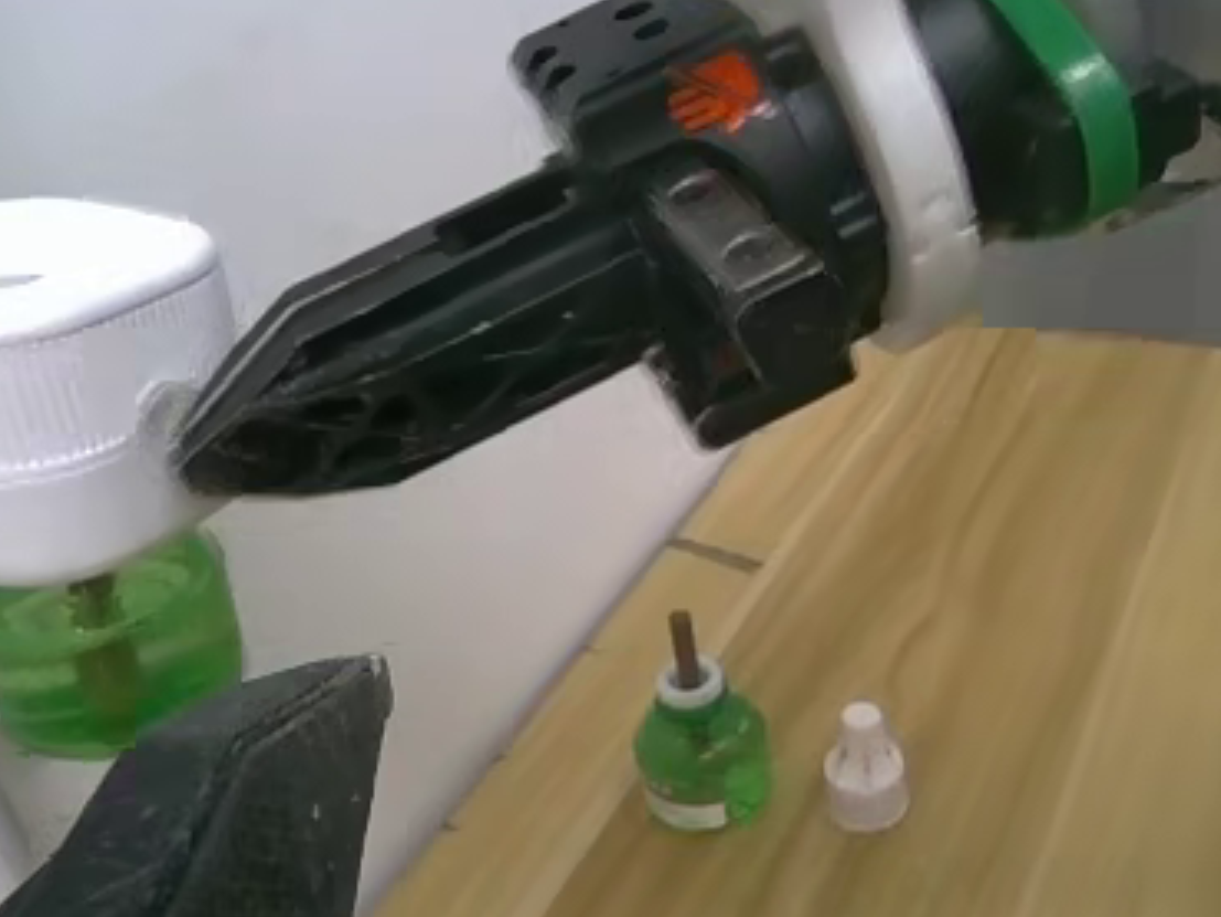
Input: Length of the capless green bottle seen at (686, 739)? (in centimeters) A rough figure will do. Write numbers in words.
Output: seven centimetres
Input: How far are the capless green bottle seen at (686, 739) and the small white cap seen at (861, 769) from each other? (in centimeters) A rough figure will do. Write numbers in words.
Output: six centimetres
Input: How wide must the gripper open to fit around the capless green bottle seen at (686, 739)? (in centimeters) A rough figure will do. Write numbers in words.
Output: four centimetres
